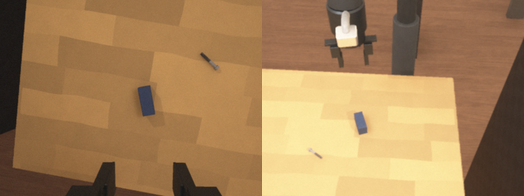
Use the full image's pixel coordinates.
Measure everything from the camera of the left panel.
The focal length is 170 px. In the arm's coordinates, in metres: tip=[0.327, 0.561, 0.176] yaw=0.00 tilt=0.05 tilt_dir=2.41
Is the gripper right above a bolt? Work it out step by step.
Bolt: pixel (210, 61)
Spot straight below the gripper: (148, 116)
Gap right in the image ≈ 0.111 m
Gap up in the image ≈ 0.104 m
Image right, in the arm's axes = (cos(yaw), sin(yaw)) = (cos(0.00), sin(0.00)) = (1.000, 0.000)
Image up, in the arm's axes = (-sin(yaw), cos(yaw)) = (0.000, 1.000)
Move = gap right × image right + gap up × image up = 0.111 × (1.000, 0.000) + 0.104 × (0.000, 1.000) = (0.111, 0.104) m
Target = tip + move = (0.327, 0.561) + (0.111, 0.104) = (0.438, 0.665) m
Length of the move = √(0.111² + 0.104²) = 0.152 m
Lined up (within 0.02 m)? 0.152 ≥ 0.02, so no
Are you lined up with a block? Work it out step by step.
Block: pixel (146, 100)
Spot straight below the gripper: (148, 116)
Gap right in the image ≈ -0.002 m
Gap up in the image ≈ 0.035 m
Image right, in the arm's axes = (cos(yaw), sin(yaw)) = (cos(0.00), sin(0.00)) = (1.000, 0.000)
Image up, in the arm's axes = (-sin(yaw), cos(yaw)) = (0.000, 1.000)
Move = gap right × image right + gap up × image up = -0.002 × (1.000, 0.000) + 0.035 × (0.000, 1.000) = (-0.002, 0.035) m
Target = tip + move = (0.327, 0.561) + (-0.002, 0.035) = (0.325, 0.596) m
Length of the move = √((-0.002)² + 0.035²) = 0.035 m
Lined up (within 0.02 m)? 0.035 ≥ 0.02, so no
